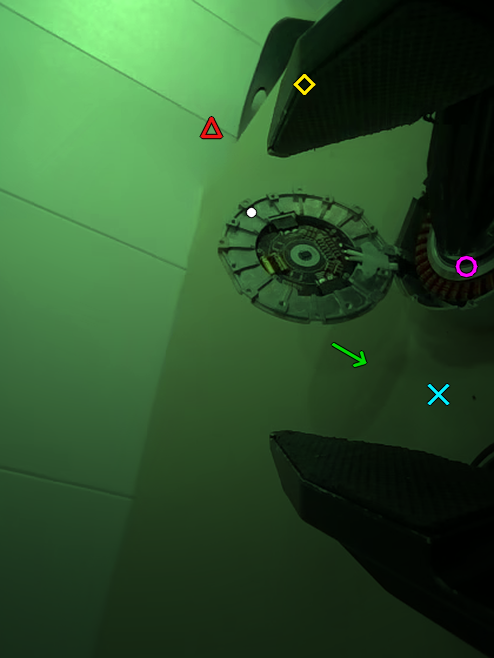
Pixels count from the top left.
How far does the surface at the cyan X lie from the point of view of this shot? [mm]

around 222 mm

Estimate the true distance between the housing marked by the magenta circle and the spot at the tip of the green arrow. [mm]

around 96 mm

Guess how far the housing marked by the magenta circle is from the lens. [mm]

around 201 mm

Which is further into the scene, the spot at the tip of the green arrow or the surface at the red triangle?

the surface at the red triangle

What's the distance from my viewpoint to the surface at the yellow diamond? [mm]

around 76 mm

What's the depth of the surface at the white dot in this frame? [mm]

around 251 mm

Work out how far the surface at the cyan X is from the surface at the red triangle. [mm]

around 916 mm

